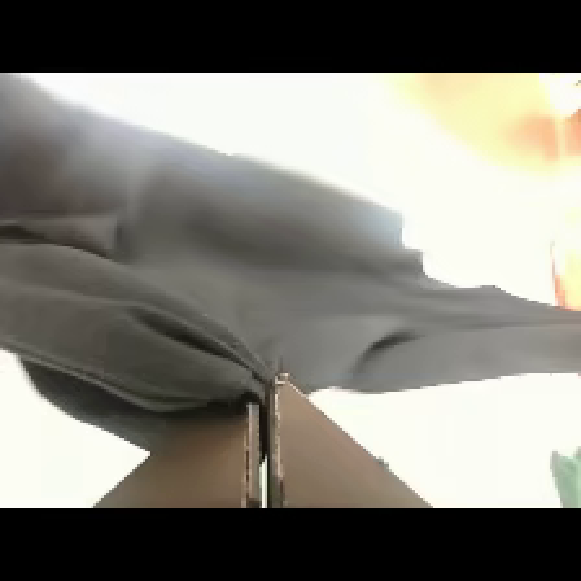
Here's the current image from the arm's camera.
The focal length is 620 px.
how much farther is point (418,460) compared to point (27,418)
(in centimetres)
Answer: 31.1 centimeters
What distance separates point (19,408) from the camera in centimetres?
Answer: 40.6 centimeters
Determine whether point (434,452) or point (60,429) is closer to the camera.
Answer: point (60,429)
